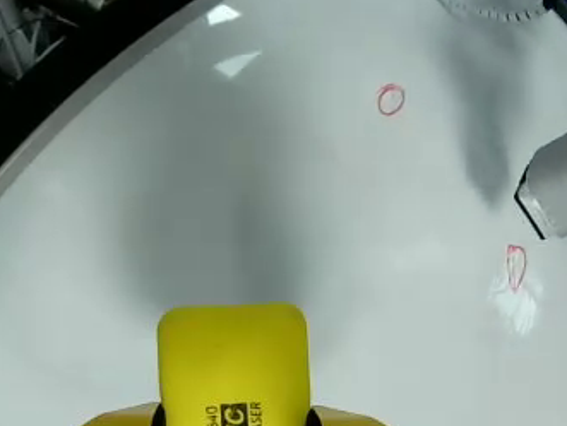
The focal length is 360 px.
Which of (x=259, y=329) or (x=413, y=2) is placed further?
(x=413, y=2)

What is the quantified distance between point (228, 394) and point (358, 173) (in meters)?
0.163

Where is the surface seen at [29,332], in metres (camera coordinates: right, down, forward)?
(-0.137, 0.063, 0.153)

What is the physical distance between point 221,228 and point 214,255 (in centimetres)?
1.5

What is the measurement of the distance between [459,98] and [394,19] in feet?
0.289

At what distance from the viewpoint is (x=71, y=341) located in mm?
158

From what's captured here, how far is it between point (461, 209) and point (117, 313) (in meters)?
0.230

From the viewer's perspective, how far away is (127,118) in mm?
199

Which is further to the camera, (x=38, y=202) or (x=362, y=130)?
(x=362, y=130)

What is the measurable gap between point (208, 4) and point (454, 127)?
208 mm

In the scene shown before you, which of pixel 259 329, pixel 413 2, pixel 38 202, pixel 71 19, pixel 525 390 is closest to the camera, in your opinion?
pixel 259 329

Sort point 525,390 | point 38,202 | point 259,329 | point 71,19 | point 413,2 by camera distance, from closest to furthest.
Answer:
point 259,329 < point 38,202 < point 525,390 < point 413,2 < point 71,19

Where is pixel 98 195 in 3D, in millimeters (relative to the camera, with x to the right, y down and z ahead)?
(-102, -12, 183)

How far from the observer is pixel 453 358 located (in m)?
0.204

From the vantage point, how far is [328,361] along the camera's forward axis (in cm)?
18.6

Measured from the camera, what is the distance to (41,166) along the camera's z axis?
0.589 feet

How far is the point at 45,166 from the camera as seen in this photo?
0.180 metres

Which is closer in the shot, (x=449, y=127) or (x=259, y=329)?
(x=259, y=329)

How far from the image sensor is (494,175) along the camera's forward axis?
0.254 metres

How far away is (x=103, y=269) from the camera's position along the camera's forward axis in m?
0.173

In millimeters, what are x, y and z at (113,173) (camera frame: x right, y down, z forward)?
(-95, -24, 188)

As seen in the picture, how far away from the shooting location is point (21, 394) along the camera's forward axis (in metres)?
0.141
